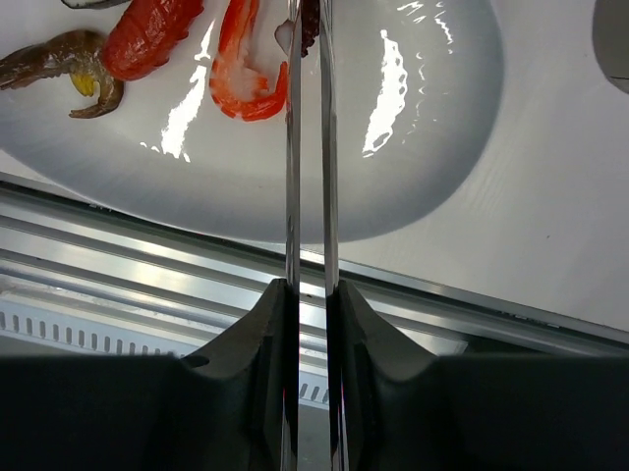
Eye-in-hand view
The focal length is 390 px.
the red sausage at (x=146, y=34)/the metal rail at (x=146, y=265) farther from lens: the metal rail
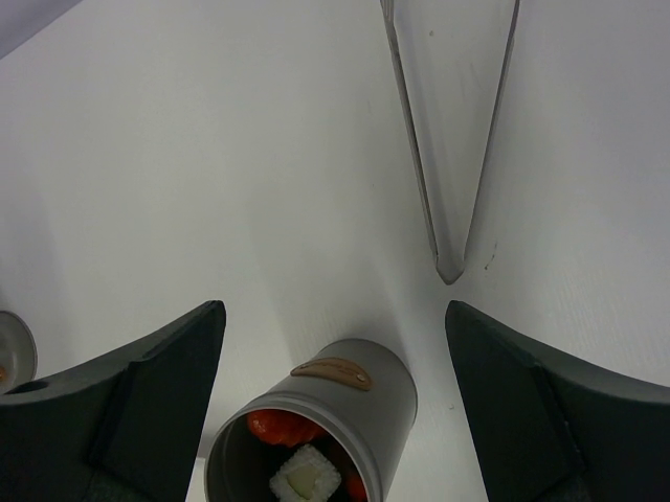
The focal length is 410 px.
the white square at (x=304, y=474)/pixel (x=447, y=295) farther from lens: pixel (x=447, y=295)
